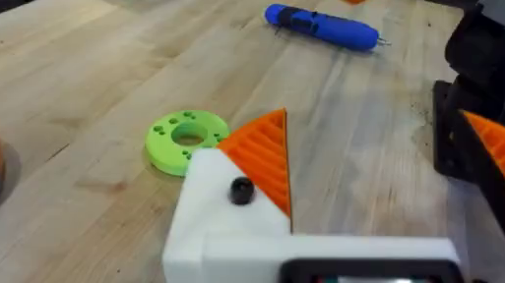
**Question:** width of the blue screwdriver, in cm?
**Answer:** I'd estimate 4.3 cm.

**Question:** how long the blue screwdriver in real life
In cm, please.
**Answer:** I make the blue screwdriver about 20.8 cm.

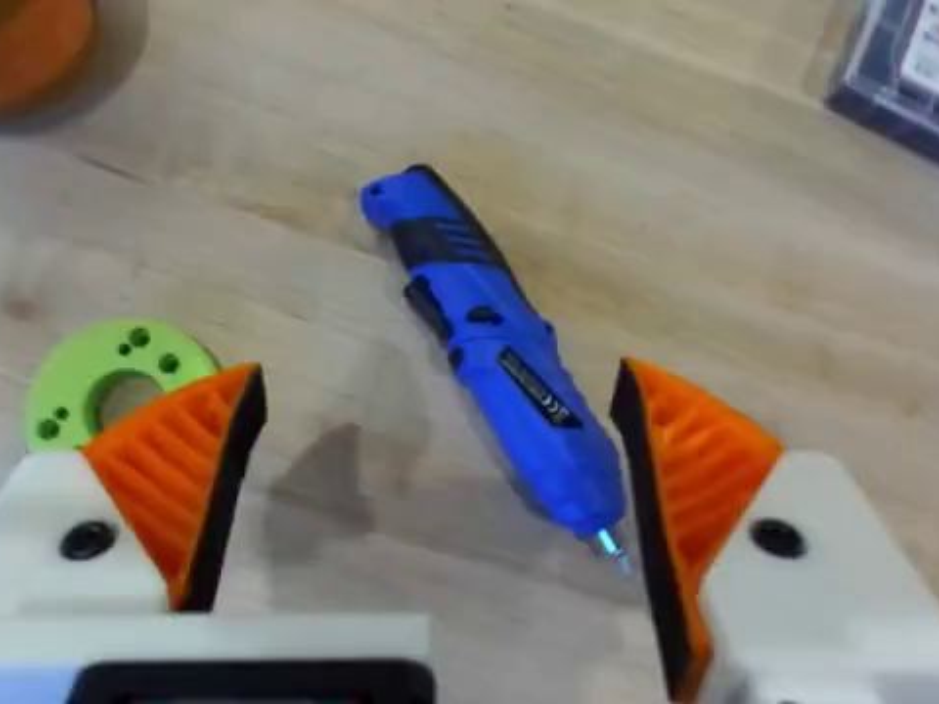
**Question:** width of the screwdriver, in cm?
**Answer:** I'd estimate 5.3 cm.

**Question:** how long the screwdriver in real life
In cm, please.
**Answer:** I make the screwdriver about 22.0 cm.

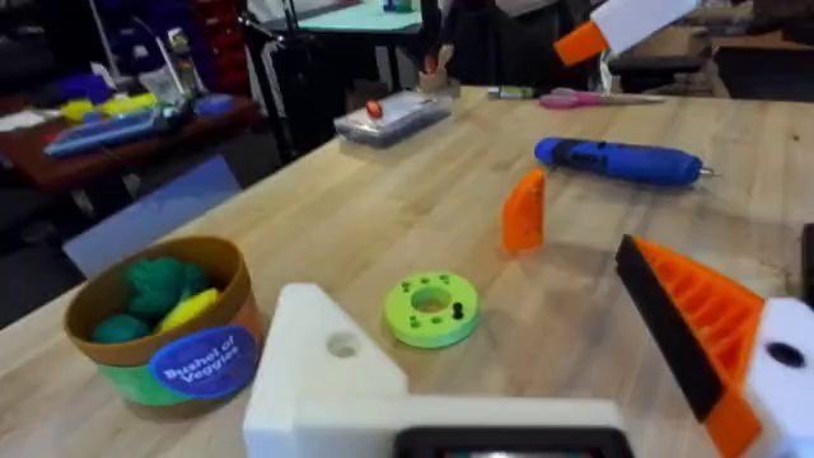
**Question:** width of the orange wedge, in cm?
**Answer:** I'd estimate 4.2 cm.

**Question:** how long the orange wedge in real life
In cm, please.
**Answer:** I make the orange wedge about 8.3 cm.

